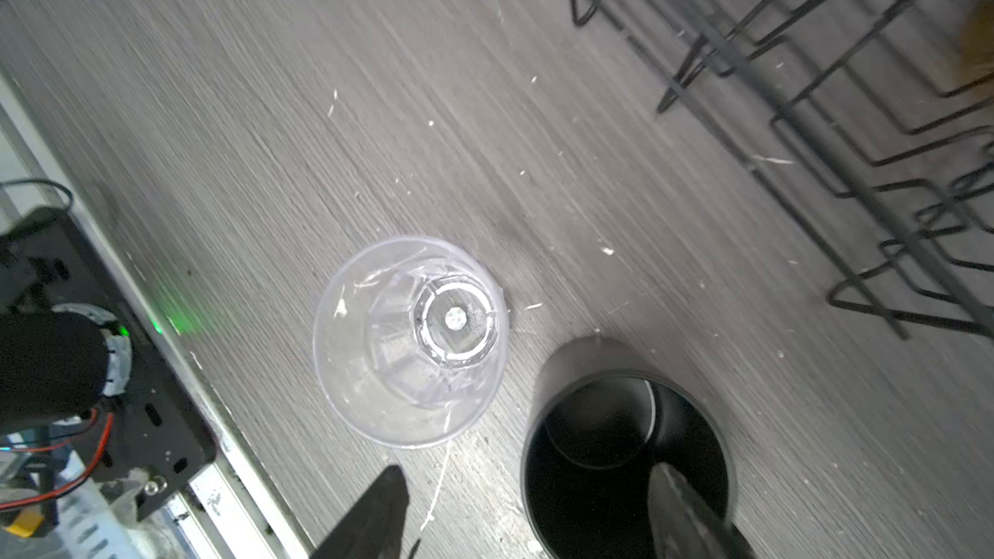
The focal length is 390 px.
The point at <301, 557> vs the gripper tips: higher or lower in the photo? Lower.
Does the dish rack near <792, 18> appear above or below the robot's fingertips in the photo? Above.
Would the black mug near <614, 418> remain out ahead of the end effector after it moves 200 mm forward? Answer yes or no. No.
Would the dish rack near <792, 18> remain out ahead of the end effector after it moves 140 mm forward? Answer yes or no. Yes.
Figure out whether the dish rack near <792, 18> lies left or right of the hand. right
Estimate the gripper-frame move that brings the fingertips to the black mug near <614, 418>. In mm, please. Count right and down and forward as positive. [+43, +96, +109]
